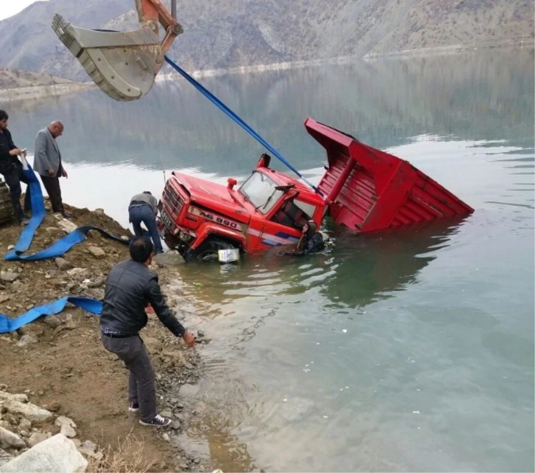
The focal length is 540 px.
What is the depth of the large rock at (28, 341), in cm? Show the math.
Edges: (16, 344), (37, 338)
True size ≈ 23.5 cm
Size in the image = sqrt((37 - 16)^2 + (344 - 338)^2) = 22 px
Distance = focal length * true size / size in the image = 540 * 23.5 / 22 = 576.8 cm
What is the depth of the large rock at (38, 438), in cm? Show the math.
Edges: (27, 444), (48, 434)
True size ≈ 17.7 cm
Size in the image = sqrt((48 - 27)^2 + (444 - 434)^2) = 23 px
Distance = focal length * true size / size in the image = 540 * 17.7 / 23 = 415.6 cm
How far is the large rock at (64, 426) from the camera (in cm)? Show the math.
Edges: (54, 421), (76, 434)
True size ≈ 20.9 cm
Size in the image = sqrt((76 - 54)^2 + (434 - 421)^2) = 26 px
Distance = focal length * true size / size in the image = 540 * 20.9 / 26 = 434.1 cm
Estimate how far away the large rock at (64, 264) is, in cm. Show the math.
Edges: (54, 258), (71, 268)
True size ≈ 28.4 cm
Size in the image = sqrt((71 - 54)^2 + (268 - 258)^2) = 20 px
Distance = focal length * true size / size in the image = 540 * 28.4 / 20 = 766.8 cm
